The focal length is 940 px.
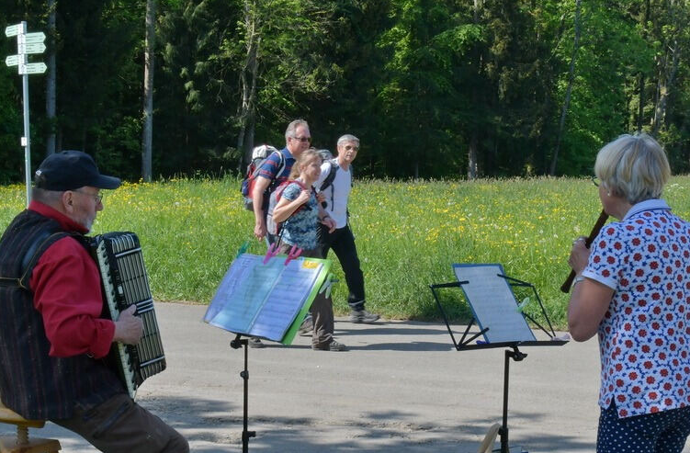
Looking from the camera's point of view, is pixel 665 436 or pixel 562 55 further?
pixel 562 55

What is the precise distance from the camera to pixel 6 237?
3.37 meters

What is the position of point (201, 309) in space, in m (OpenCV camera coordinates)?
(-1.52, 0.87, 9.92)

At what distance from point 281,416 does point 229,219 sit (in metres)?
7.64

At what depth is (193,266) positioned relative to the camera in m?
11.0

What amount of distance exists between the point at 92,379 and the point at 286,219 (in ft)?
13.8

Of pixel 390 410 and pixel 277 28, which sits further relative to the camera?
pixel 277 28

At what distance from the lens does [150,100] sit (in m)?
38.5

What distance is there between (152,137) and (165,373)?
36.9m

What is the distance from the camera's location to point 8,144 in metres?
35.3

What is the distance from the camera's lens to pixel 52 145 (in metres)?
35.5

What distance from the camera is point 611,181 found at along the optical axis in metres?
3.16

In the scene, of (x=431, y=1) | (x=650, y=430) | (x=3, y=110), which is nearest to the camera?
(x=650, y=430)

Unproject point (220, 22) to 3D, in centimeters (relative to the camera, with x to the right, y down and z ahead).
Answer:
(-552, -908, 4183)

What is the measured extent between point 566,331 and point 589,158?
48376mm

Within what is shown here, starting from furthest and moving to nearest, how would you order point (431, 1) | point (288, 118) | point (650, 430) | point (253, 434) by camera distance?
point (431, 1), point (288, 118), point (253, 434), point (650, 430)

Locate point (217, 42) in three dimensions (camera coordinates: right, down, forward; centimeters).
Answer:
(-565, -813, 4161)

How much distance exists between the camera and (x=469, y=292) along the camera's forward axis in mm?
3866

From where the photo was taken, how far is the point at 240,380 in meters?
7.00

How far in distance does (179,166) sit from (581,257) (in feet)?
134

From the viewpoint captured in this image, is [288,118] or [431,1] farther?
[431,1]

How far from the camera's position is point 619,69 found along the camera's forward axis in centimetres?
5444

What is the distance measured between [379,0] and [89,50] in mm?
13362
